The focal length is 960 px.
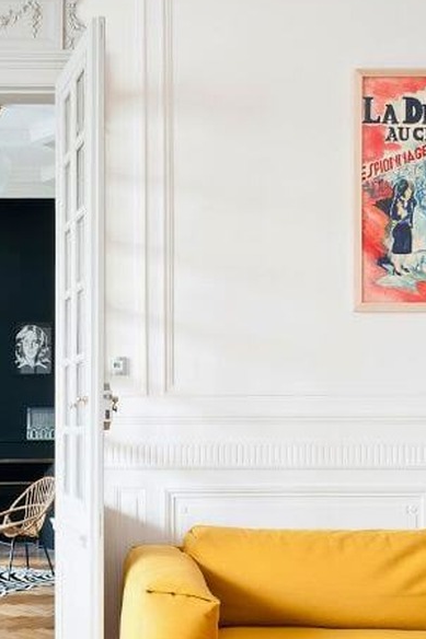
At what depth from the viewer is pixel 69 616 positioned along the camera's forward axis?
340 cm

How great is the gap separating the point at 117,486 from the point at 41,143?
398 centimetres

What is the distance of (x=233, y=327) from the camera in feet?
12.4

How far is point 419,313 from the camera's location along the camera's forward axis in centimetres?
384

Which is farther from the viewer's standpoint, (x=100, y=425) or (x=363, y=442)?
(x=363, y=442)

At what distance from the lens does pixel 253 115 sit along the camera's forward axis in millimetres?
3845

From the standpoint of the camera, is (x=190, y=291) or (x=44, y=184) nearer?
(x=190, y=291)

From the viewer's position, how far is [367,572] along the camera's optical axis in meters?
3.36

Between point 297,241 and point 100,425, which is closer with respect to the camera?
point 100,425

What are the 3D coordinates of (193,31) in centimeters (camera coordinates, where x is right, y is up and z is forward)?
(-8, 113, 385)

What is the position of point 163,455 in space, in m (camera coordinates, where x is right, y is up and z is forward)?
(-0.19, -0.53, 3.69)

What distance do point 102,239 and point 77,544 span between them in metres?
1.07

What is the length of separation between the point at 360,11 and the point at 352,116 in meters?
0.42

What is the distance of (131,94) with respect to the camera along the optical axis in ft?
12.5

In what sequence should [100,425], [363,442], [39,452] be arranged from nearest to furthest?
[100,425]
[363,442]
[39,452]

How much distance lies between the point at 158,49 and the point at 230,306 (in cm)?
105

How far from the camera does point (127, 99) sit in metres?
3.82

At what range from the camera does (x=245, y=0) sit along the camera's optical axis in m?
3.88

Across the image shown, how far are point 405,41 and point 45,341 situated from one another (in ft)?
15.2

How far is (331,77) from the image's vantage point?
3.90 meters

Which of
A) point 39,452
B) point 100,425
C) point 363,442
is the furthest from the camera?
point 39,452

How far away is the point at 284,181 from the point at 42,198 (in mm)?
4458

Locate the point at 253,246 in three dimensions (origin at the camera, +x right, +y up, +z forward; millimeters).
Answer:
(155, 282, 3805)
